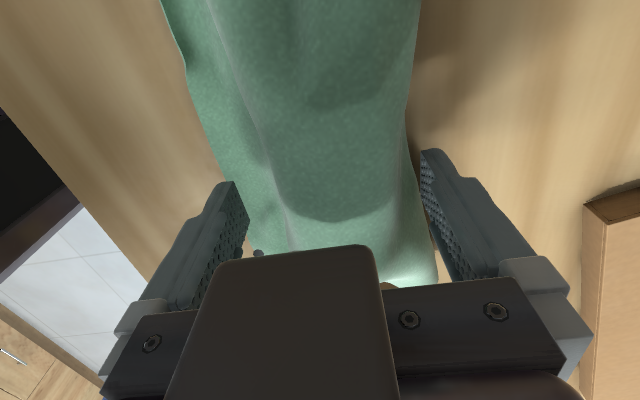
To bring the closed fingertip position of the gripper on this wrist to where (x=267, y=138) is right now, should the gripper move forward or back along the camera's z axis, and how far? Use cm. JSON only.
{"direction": "back", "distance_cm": 4.6}

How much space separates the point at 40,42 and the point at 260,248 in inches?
6.66

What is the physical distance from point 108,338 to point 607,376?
2283 mm

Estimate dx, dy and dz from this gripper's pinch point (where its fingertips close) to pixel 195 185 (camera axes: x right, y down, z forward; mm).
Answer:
(-88, -4, 44)

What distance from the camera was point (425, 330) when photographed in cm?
6.2

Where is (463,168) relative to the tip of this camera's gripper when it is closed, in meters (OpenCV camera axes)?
(0.087, -0.014, 0.032)

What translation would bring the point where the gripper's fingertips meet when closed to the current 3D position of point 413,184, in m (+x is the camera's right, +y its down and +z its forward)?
(0.049, -0.003, 0.011)

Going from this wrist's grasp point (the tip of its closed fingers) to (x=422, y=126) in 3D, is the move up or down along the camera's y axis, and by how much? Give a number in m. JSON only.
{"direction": "up", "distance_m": 0.037}

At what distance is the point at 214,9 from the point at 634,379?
0.48m

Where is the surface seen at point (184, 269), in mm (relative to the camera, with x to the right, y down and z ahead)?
(-48, 25, 107)

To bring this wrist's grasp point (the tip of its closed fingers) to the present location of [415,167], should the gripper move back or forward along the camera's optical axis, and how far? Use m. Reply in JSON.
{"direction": "forward", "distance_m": 0.032}

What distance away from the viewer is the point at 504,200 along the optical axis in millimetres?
204

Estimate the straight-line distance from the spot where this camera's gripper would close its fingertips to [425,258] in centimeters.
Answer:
7.2

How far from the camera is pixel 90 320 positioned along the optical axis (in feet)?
5.59

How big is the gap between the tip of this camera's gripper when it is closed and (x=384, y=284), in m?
0.14

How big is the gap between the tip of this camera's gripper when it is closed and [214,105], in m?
0.08

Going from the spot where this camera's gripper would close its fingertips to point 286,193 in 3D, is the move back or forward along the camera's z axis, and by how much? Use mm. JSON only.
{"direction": "back", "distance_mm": 32}

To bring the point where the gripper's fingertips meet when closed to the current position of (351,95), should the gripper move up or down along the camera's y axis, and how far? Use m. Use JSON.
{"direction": "up", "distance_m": 0.027}

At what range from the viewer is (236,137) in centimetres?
17.9

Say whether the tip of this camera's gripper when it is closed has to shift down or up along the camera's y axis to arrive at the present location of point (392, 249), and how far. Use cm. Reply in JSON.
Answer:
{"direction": "down", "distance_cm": 3.1}
